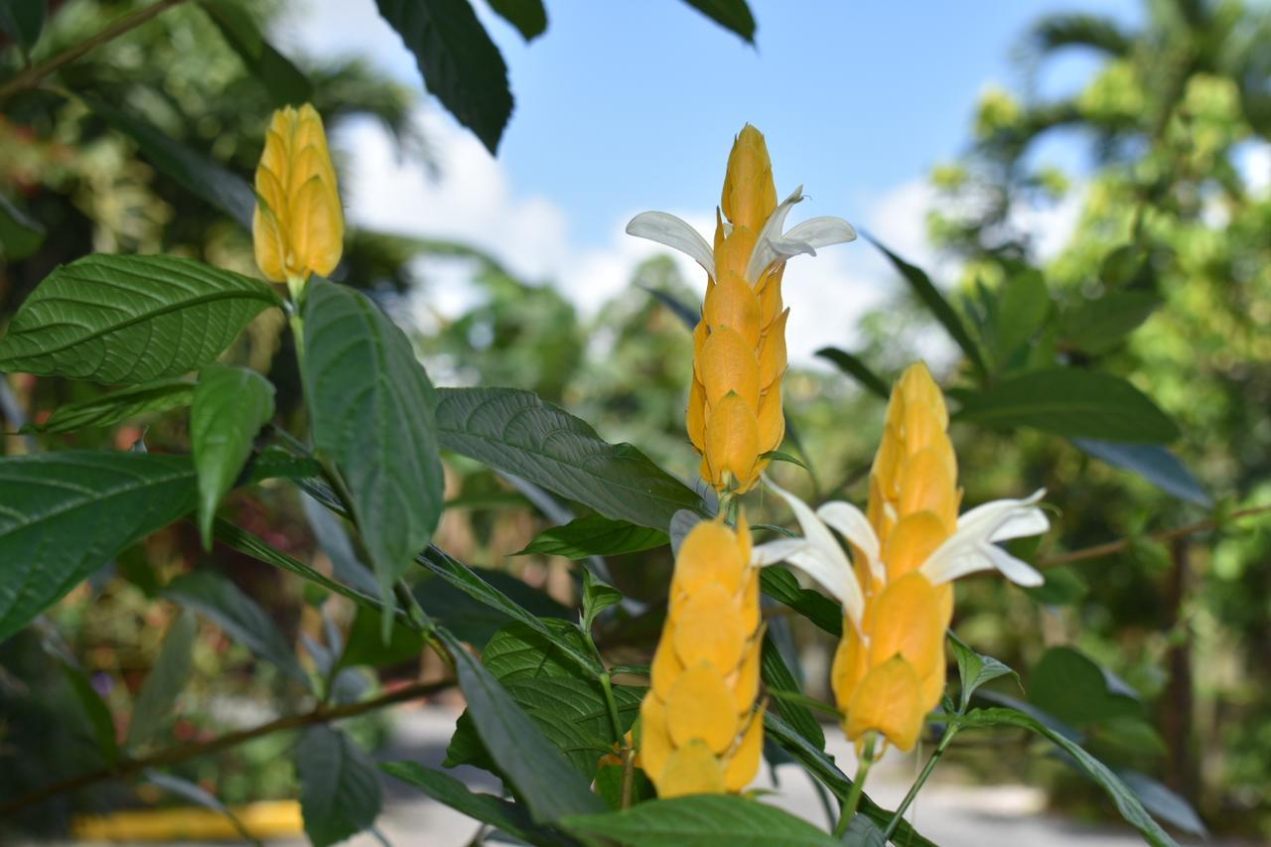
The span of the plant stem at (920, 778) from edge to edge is 0.3 centimetres.
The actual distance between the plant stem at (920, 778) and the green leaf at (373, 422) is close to 19.5 centimetres.
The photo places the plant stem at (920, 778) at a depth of 52.0 centimetres.
